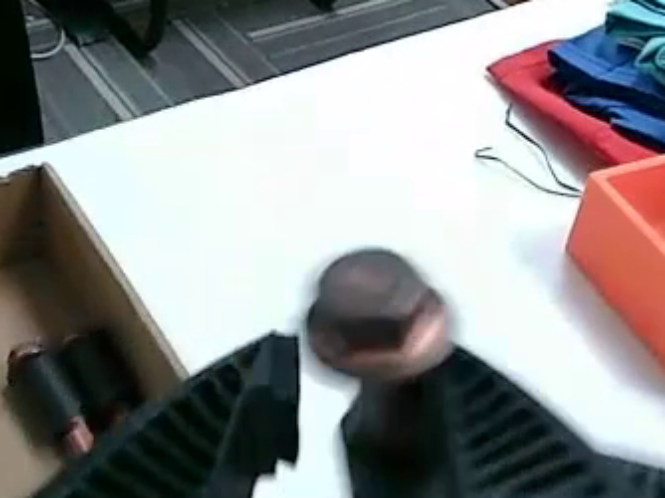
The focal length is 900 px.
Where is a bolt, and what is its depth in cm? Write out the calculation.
Location: (379, 309)
Edge pixels: (305, 317), (450, 317)
Size in pixels = 450 − 305 = 145 px
True size ≈ 2.0 cm
Depth = focal length × true size / size in pixels = 900 × 2.0 / 145 = 12.4 cm
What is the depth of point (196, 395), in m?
0.117
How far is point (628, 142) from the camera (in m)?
0.494
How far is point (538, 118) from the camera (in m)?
0.537
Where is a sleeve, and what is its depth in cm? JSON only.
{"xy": [399, 497], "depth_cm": 13.7}
